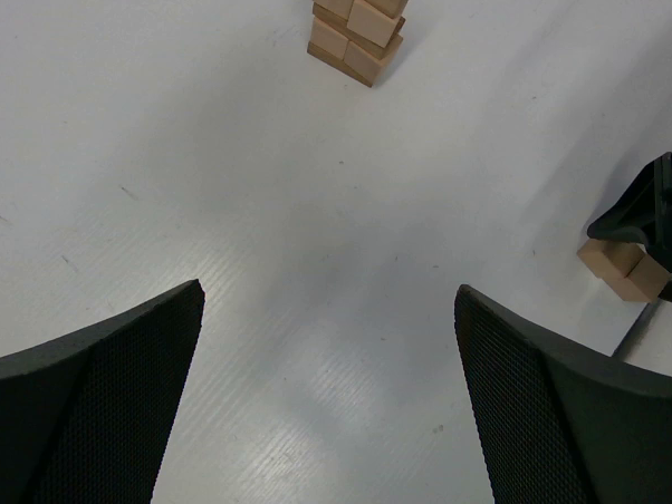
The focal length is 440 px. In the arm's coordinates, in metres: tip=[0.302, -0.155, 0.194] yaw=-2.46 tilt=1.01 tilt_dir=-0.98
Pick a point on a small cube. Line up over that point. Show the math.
Small cube: pixel (608, 259)
Where the gripper would land: (302, 293)
Error right in the picture ≈ 0.244 m
Error up in the picture ≈ 0.030 m
Picture right, in the arm's axes = (cos(yaw), sin(yaw)) = (cos(-2.46), sin(-2.46)) = (-0.777, -0.630)
Picture up, in the arm's axes = (-sin(yaw), cos(yaw)) = (0.630, -0.777)
Move = error right · picture right + error up · picture up = 0.244 · (-0.777, -0.630) + 0.030 · (0.630, -0.777) = (-0.171, -0.177) m
Target = tip + move = (0.302, -0.155) + (-0.171, -0.177) = (0.131, -0.332) m
Length of the move = √((-0.171)² + (-0.177)²) = 0.246 m
Lined up before moving (within 0.02 m)? 0.246 ≥ 0.02, so no
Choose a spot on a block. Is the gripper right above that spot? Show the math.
Block: pixel (368, 21)
Where the gripper would land: (302, 293)
Error right in the picture ≈ 0.034 m
Error up in the picture ≈ 0.173 m
Picture right, in the arm's axes = (cos(yaw), sin(yaw)) = (cos(-2.46), sin(-2.46)) = (-0.777, -0.630)
Picture up, in the arm's axes = (-sin(yaw), cos(yaw)) = (0.630, -0.777)
Move = error right · picture right + error up · picture up = 0.034 · (-0.777, -0.630) + 0.173 · (0.630, -0.777) = (0.083, -0.156) m
Target = tip + move = (0.302, -0.155) + (0.083, -0.156) = (0.385, -0.311) m
Length of the move = √(0.083² + (-0.156)²) = 0.177 m
Lined up (within 0.02 m)? 0.177 ≥ 0.02, so no
